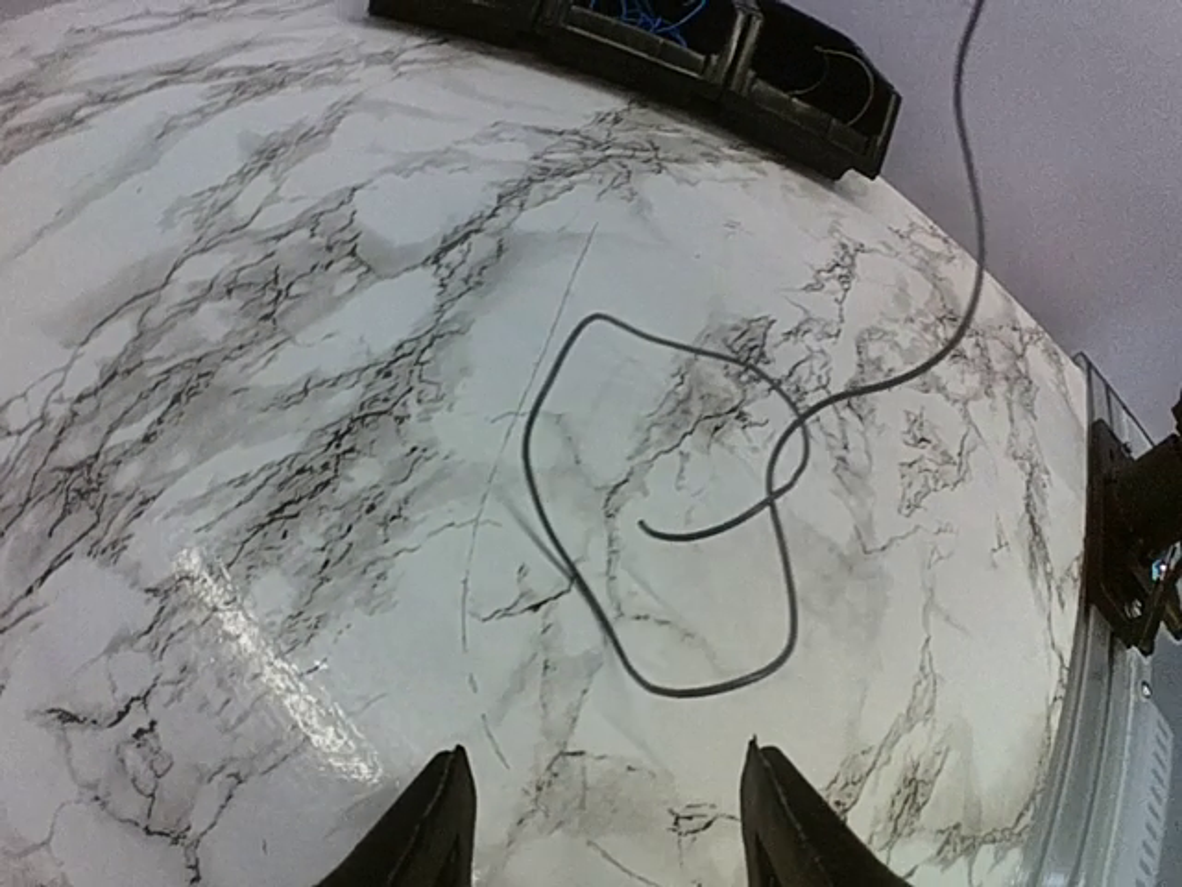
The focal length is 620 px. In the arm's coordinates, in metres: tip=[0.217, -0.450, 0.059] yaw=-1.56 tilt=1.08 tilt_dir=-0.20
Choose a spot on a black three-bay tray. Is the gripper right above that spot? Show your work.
Black three-bay tray: pixel (704, 72)
Spot straight below the gripper: (535, 797)
Gap right in the picture ≈ 0.070 m
Gap up in the picture ≈ 0.367 m
Picture right, in the arm's axes = (cos(yaw), sin(yaw)) = (cos(-1.56), sin(-1.56)) = (0.011, -1.000)
Picture up, in the arm's axes = (-sin(yaw), cos(yaw)) = (1.000, 0.011)
Move = gap right * picture right + gap up * picture up = 0.070 * (0.011, -1.000) + 0.367 * (1.000, 0.011) = (0.368, -0.066) m
Goal = tip + move = (0.217, -0.450) + (0.368, -0.066) = (0.585, -0.516) m
Distance to move = sqrt(0.368^2 + (-0.066)^2) = 0.374 m
Lined up (within 0.02 m)? 0.374 >= 0.02, so no
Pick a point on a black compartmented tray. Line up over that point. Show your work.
Black compartmented tray: pixel (769, 102)
Spot straight below the gripper: (535, 797)
Gap right in the picture ≈ 0.116 m
Gap up in the picture ≈ 0.366 m
Picture right, in the arm's axes = (cos(yaw), sin(yaw)) = (cos(-1.56), sin(-1.56)) = (0.011, -1.000)
Picture up, in the arm's axes = (-sin(yaw), cos(yaw)) = (1.000, 0.011)
Move = gap right * picture right + gap up * picture up = 0.116 * (0.011, -1.000) + 0.366 * (1.000, 0.011) = (0.367, -0.112) m
Goal = tip + move = (0.217, -0.450) + (0.367, -0.112) = (0.584, -0.562) m
Distance to move = sqrt(0.367^2 + (-0.112)^2) = 0.384 m
Lined up before the move (within 0.02 m)? 0.384 >= 0.02, so no
